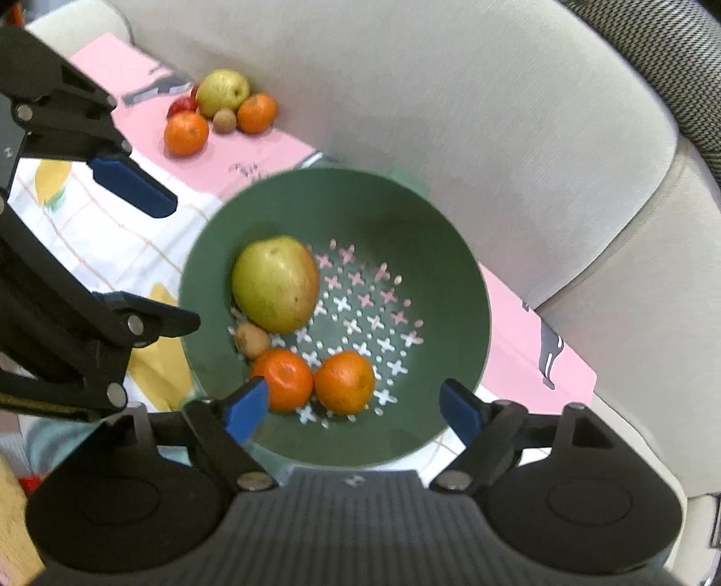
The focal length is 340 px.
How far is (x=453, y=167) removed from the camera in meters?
0.295

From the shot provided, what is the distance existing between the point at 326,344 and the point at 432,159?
19.8cm

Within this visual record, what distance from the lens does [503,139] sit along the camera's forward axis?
26.2cm

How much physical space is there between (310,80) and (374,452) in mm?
339

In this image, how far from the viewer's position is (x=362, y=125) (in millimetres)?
303

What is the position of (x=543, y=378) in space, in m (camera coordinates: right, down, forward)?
(0.181, 0.071, 0.291)

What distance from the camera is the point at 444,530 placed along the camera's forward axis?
0.041 metres

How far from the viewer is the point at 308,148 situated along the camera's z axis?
1.091ft

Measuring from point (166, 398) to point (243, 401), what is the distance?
0.144m

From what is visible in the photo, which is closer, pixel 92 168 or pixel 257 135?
pixel 92 168

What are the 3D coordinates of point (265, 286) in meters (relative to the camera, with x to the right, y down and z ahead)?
(-0.059, -0.012, 0.209)

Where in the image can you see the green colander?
[450, 252]

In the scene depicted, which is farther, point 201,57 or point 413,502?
point 201,57

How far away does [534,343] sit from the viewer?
1.031ft

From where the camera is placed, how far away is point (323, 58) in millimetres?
273

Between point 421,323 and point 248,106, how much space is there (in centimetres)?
27.8

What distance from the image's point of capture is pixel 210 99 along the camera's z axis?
0.944ft

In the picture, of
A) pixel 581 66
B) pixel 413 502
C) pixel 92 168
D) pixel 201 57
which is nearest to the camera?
pixel 413 502
